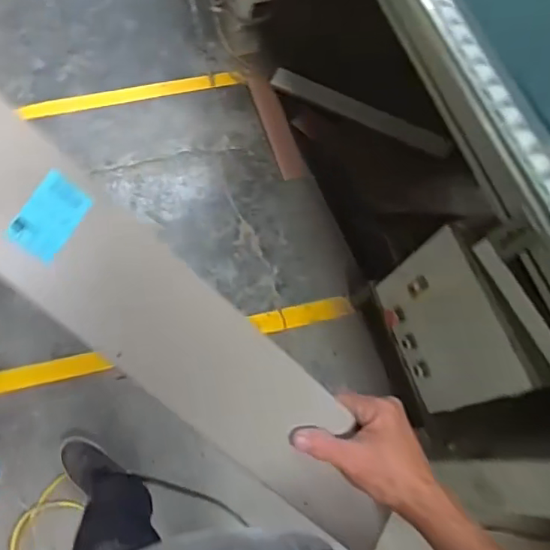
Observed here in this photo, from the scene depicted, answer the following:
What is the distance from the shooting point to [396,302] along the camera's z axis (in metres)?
1.409

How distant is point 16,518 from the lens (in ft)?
4.177

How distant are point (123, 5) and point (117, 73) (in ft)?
0.979

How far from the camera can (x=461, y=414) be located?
1.311m

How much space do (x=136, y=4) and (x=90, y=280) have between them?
1.802m

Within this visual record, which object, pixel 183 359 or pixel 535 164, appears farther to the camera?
pixel 535 164

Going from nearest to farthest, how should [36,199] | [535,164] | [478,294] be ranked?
[36,199], [535,164], [478,294]

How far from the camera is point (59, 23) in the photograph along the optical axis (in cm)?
181.9

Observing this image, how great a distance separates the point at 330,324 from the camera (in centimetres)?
160.6

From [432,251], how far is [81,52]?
4.538 feet

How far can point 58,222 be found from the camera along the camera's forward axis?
37.6 centimetres

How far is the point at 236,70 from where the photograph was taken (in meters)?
1.823

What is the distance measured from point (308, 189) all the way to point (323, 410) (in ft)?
4.290

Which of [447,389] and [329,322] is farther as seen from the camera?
[329,322]

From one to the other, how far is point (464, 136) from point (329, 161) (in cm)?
79.3

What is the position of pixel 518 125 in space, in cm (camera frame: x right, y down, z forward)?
(32.1, -21.1, 80.6)

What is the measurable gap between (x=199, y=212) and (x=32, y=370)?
2.109ft

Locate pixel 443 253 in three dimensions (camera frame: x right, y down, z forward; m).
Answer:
(0.326, -0.055, 1.201)

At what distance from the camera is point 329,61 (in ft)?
6.105

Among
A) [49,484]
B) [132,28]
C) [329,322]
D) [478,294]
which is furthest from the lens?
[132,28]

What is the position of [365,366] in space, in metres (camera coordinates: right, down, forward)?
(0.221, 0.235, 1.592)

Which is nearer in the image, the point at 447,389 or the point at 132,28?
the point at 447,389

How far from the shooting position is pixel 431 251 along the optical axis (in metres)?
1.234
